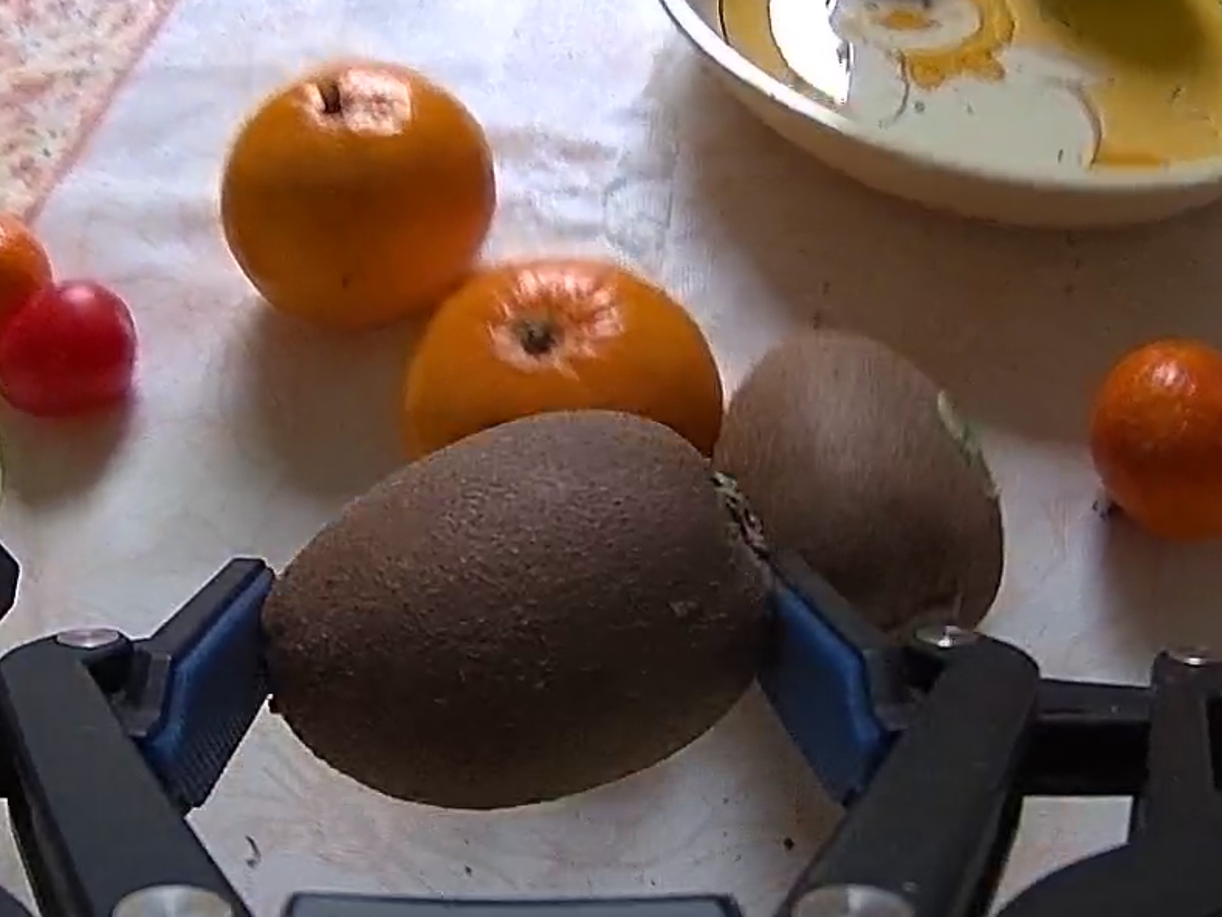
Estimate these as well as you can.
Would sliding the red cherry tomato located at column 65, row 352 rightward in the image start closing the horizontal gap to the kiwi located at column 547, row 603?
[1] yes
[2] no
[1] yes
Turn the photo upside down with a half-turn. Is the red cherry tomato located at column 65, row 352 then to the right or left of the kiwi?
[1] right
[2] left
[1] right
Imagine walking toward the camera from a point far beyond both objects along its line of sight. Which would you reach first, the kiwi or the red cherry tomato located at column 65, row 352?
[1] the kiwi
[2] the red cherry tomato
[2] the red cherry tomato
